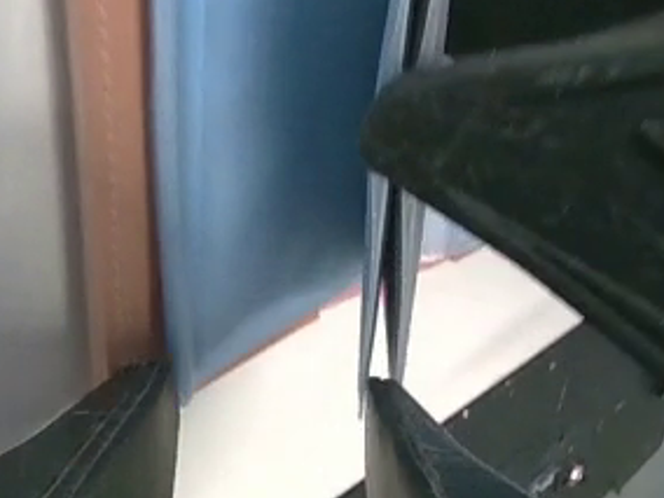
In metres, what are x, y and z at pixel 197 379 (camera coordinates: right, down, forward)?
(-0.025, 0.024, 0.170)

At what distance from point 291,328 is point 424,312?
57 millimetres

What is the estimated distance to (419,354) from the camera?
245mm

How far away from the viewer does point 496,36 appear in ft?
0.587

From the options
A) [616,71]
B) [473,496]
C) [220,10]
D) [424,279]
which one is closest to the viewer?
[473,496]

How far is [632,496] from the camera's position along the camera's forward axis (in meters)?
0.486

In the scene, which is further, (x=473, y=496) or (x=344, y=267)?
(x=344, y=267)

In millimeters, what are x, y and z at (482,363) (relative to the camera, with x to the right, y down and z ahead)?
(46, 35, 281)

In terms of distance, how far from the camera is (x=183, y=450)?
183 millimetres

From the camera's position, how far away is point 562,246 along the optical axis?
0.127 meters

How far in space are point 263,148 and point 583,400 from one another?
0.246 m

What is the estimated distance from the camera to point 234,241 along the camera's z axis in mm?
162

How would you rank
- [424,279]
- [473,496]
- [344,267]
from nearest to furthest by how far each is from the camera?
[473,496] → [344,267] → [424,279]

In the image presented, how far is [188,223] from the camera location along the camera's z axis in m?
0.151

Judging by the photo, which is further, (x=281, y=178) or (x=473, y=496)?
(x=281, y=178)

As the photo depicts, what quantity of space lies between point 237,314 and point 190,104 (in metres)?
0.045

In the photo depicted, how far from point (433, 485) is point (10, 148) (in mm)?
75

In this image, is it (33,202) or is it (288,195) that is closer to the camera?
(33,202)

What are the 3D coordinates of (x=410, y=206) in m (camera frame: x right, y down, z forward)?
(0.012, -0.007, 0.149)

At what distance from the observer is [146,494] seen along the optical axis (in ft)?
0.395

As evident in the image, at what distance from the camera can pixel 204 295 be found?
16.1 centimetres

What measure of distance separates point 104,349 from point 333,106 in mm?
59
